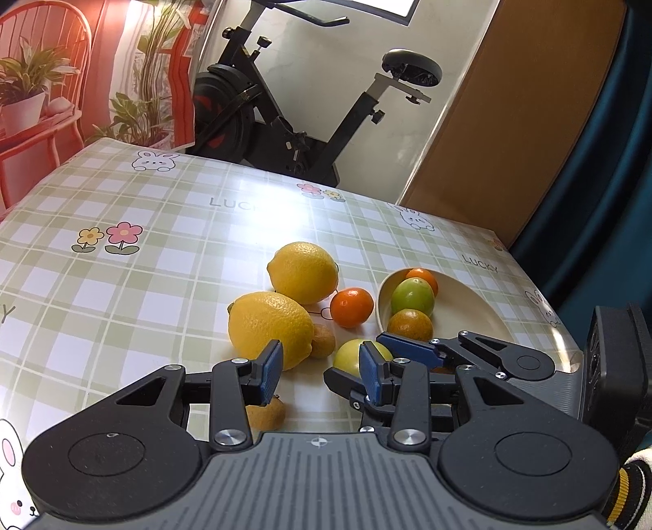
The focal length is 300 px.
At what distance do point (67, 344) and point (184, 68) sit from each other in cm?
115.2

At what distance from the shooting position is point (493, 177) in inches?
24.65

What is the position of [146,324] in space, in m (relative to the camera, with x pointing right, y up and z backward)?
(-0.140, -0.039, -0.216)

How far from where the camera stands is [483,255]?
0.54 metres

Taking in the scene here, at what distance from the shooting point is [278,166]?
46.08 inches

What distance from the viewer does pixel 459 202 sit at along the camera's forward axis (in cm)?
69.8

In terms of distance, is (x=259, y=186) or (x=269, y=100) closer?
(x=259, y=186)

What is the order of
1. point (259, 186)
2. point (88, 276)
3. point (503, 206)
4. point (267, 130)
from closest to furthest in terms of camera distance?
point (88, 276)
point (259, 186)
point (503, 206)
point (267, 130)

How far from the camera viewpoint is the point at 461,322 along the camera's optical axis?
346 mm

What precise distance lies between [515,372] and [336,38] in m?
1.38

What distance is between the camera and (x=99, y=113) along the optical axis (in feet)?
2.13

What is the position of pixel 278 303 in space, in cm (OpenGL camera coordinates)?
(-2.9, -2.0, -21.3)

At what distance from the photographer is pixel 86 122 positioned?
2.030 ft

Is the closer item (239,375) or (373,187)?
(239,375)

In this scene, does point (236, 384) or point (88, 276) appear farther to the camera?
point (88, 276)

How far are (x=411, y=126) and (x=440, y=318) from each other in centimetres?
116.5

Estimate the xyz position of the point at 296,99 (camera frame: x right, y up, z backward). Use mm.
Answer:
(-103, 817, -1247)

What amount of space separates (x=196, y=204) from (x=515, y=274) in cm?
59.3

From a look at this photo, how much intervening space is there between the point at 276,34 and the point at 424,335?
143.9cm

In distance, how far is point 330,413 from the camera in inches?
8.52

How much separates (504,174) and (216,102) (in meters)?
1.07

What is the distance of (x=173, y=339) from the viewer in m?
0.22

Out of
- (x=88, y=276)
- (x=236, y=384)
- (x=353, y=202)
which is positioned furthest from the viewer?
(x=353, y=202)
